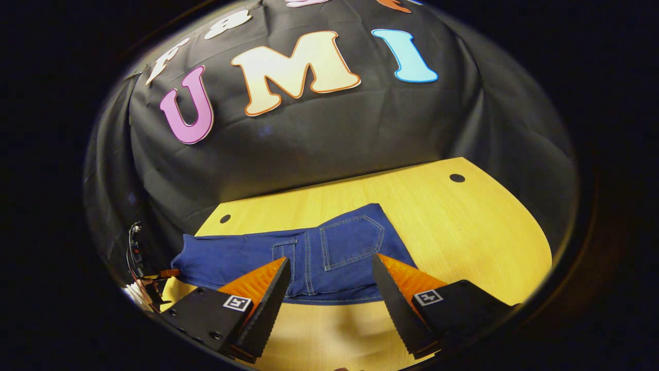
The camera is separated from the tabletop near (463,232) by 269 mm.
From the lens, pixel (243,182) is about 561 mm away.
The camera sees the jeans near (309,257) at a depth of 301 mm.
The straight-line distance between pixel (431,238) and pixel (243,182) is 630 mm.
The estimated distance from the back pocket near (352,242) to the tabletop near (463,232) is 261 mm.
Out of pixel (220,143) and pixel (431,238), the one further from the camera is pixel (220,143).
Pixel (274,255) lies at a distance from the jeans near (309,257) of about 98 mm.
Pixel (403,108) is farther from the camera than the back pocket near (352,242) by 129 mm.
